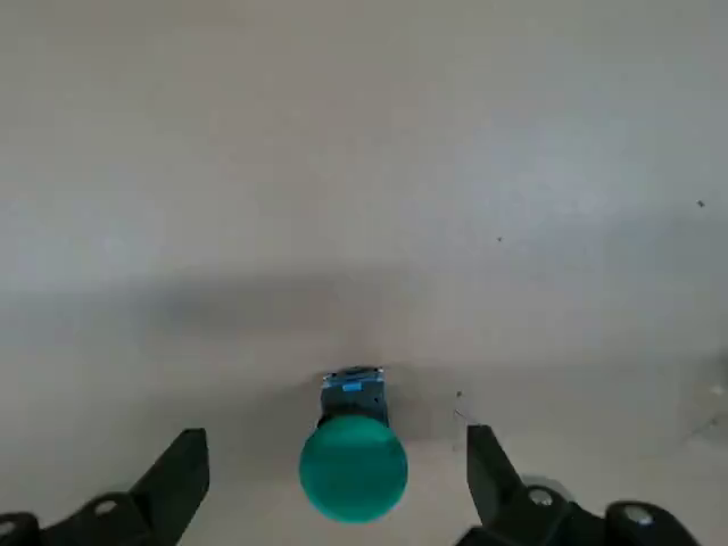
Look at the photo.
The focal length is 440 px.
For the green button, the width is 3.7cm.
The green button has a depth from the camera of 15.1cm.
